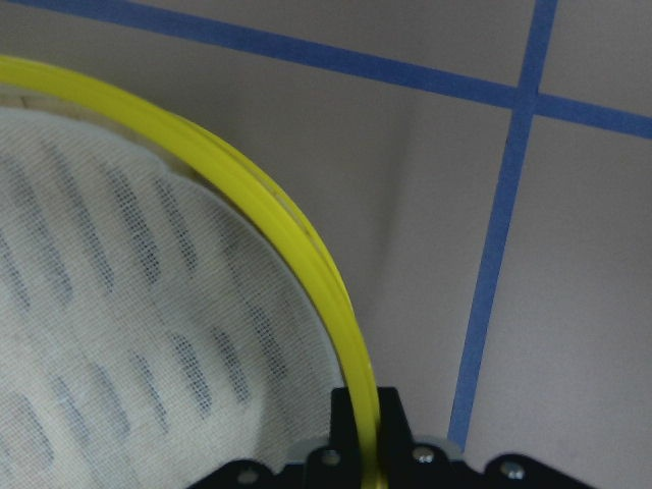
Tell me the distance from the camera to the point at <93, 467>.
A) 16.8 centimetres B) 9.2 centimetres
A
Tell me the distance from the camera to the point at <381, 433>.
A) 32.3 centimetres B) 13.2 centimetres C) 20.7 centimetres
B
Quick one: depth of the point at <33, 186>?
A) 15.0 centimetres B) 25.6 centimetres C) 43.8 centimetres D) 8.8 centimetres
A
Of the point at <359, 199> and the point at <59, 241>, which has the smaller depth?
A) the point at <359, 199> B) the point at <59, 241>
B
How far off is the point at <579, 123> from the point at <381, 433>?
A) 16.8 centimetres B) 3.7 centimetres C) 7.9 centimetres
A
